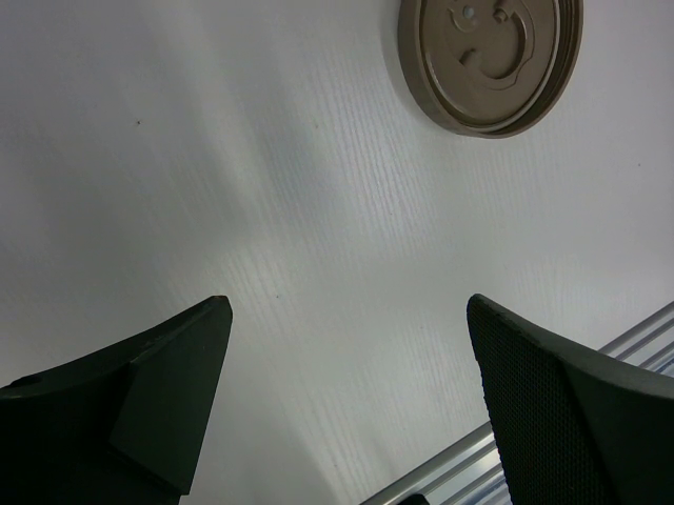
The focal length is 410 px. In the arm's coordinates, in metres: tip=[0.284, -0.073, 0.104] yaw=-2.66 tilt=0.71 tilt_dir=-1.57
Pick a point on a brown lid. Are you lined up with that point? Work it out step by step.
Brown lid: pixel (490, 59)
Going straight down, the gripper lands at: (287, 251)
Error right in the image ≈ 0.124 m
Error up in the image ≈ 0.106 m
Image right, in the arm's axes = (cos(yaw), sin(yaw)) = (cos(-2.66), sin(-2.66)) = (-0.886, -0.463)
Image up, in the arm's axes = (-sin(yaw), cos(yaw)) = (0.463, -0.886)
Move = error right · image right + error up · image up = 0.124 · (-0.886, -0.463) + 0.106 · (0.463, -0.886) = (-0.061, -0.151) m
New position = tip + move = (0.284, -0.073) + (-0.061, -0.151) = (0.223, -0.224) m
Length of the move = √((-0.061)² + (-0.151)²) = 0.163 m
Lined up (within 0.02 m)? 0.163 ≥ 0.02, so no
